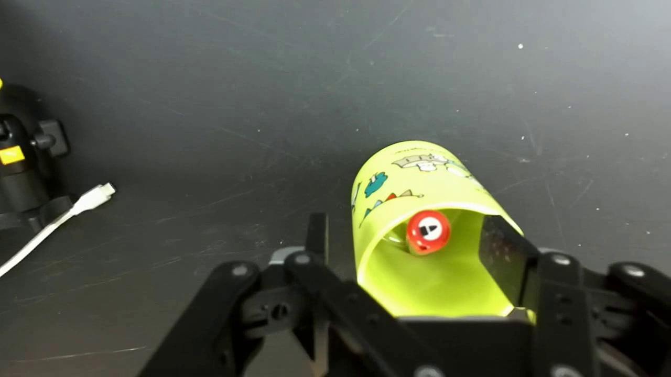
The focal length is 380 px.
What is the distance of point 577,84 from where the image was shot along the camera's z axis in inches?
9.64

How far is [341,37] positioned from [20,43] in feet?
0.63

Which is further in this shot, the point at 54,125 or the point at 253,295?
the point at 54,125

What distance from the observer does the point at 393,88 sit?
245 mm

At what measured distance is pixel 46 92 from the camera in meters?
0.24

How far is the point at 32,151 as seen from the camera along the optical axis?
0.24 m

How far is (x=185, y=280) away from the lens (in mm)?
308

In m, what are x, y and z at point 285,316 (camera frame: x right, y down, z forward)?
(-0.016, 0.039, 0.117)

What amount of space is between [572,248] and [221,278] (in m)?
0.29

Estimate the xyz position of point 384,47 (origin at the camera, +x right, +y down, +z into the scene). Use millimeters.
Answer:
(29, -87, 235)

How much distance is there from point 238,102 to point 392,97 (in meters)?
0.10

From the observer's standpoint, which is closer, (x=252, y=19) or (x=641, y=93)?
(x=252, y=19)

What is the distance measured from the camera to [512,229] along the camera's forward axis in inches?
5.71

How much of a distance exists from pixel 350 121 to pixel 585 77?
150mm

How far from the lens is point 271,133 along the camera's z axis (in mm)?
257

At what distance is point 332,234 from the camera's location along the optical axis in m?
0.29
